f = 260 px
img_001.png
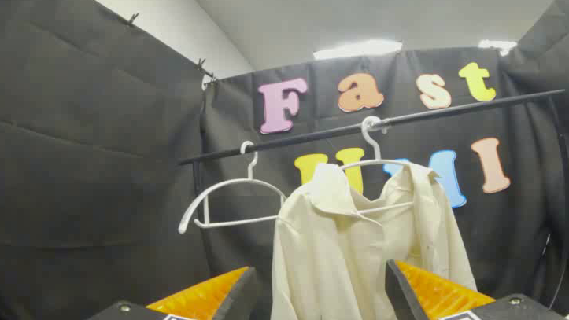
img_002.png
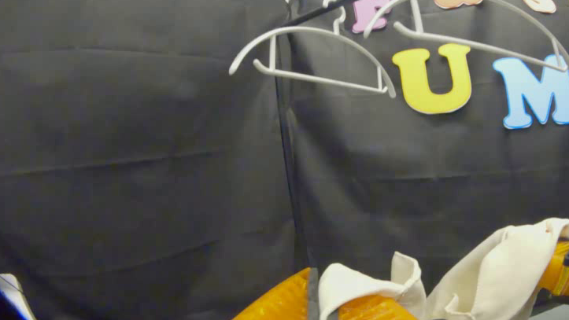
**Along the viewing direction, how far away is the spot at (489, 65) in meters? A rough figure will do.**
0.6 m

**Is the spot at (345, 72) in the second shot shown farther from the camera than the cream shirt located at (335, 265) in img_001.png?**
yes

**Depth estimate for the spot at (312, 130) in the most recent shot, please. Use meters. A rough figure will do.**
1.0 m

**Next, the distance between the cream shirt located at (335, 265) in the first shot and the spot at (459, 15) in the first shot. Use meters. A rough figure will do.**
3.0 m

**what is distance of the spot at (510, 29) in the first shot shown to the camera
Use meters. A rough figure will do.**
1.5 m

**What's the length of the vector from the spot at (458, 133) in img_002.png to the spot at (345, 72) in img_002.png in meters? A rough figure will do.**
0.6 m

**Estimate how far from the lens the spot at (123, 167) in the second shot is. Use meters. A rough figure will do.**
0.6 m

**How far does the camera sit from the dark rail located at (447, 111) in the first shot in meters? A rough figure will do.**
0.4 m

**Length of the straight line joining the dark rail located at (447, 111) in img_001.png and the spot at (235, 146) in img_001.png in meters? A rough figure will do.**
1.1 m

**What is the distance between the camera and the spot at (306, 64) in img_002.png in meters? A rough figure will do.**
1.1 m

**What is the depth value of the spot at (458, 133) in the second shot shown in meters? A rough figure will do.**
0.7 m

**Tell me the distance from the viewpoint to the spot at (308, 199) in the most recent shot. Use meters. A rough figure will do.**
1.0 m

